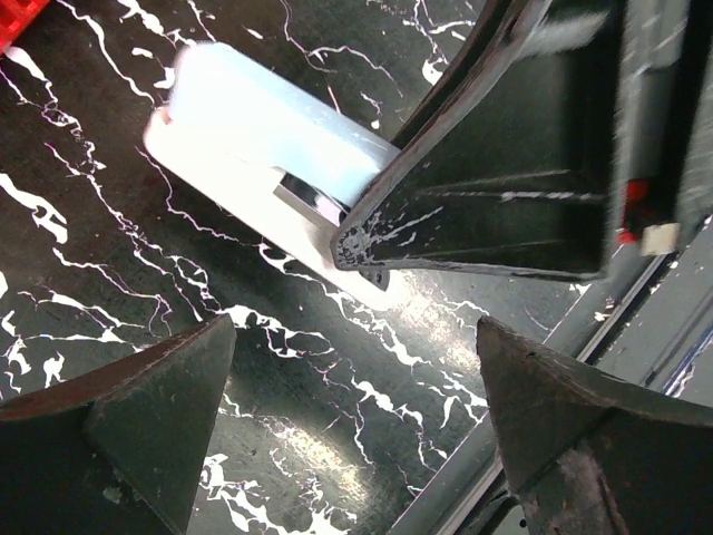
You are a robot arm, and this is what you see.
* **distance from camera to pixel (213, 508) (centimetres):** 26.6
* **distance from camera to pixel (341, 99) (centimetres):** 28.7
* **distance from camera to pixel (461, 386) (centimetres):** 30.3
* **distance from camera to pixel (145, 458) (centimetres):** 8.8
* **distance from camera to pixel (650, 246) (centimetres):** 11.2
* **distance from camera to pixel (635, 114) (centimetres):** 9.0
